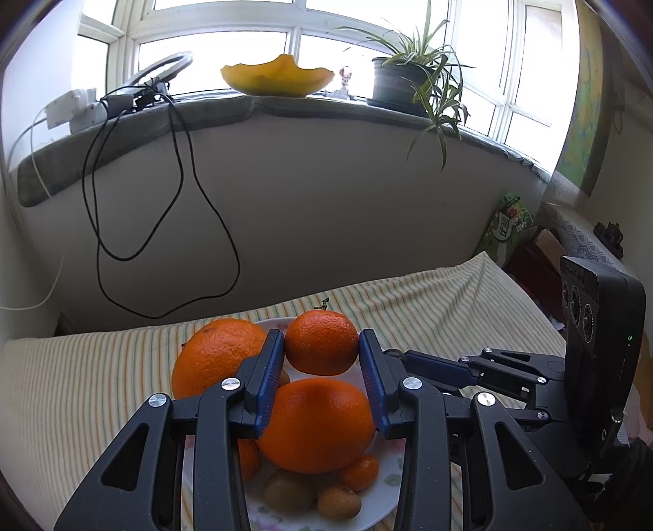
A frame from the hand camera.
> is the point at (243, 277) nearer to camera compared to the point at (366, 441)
no
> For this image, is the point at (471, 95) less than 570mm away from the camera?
no
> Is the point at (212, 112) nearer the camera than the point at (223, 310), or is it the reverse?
point at (212, 112)
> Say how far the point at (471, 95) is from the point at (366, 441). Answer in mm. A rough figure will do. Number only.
1897
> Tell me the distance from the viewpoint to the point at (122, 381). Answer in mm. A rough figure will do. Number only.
159
